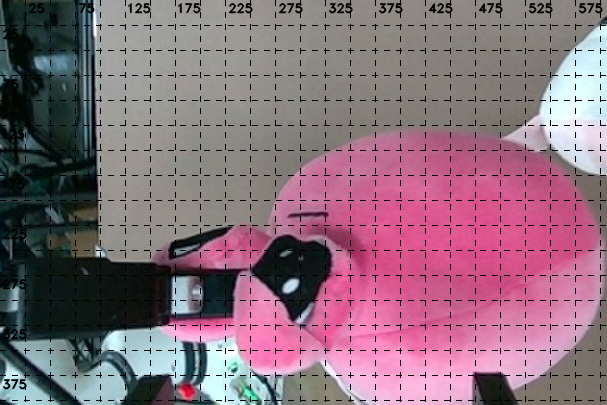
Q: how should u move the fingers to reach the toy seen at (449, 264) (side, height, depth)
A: 0.043 m to the right, 0.008 m up and 0.089 m forward.
